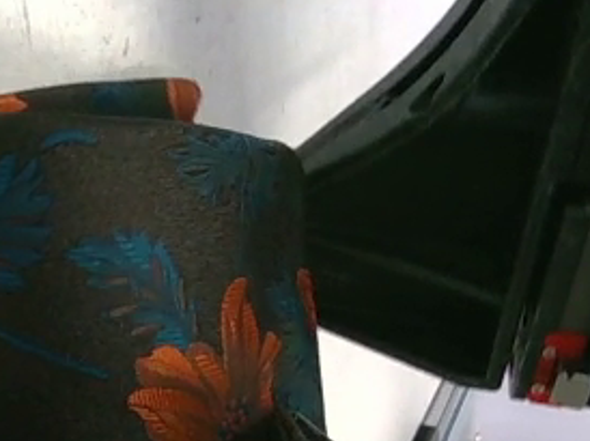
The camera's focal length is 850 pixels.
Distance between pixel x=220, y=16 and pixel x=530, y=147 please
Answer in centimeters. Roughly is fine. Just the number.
10
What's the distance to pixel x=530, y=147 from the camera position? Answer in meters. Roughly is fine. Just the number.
0.17
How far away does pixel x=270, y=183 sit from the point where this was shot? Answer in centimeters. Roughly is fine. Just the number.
14
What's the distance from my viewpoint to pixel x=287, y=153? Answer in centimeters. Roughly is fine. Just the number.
15
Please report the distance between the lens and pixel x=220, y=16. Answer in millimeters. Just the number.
236
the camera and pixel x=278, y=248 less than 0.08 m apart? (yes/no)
no
